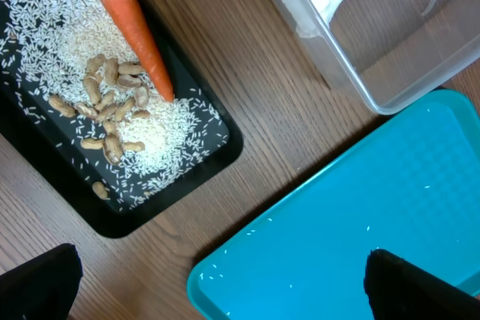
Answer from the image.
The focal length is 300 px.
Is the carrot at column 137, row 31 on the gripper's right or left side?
Left, that's it.
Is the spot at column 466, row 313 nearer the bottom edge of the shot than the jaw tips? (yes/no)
Yes.
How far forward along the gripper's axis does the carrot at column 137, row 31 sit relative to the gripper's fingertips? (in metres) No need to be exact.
That'd be 0.23 m.
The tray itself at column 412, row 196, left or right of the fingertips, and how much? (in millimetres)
245 mm right.
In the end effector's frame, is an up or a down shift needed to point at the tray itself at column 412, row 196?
It's down.
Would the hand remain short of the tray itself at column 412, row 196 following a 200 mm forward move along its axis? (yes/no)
yes
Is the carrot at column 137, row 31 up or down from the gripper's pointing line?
You'd move up.
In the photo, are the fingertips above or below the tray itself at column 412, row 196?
The fingertips appear below the tray itself at column 412, row 196 in the photo.
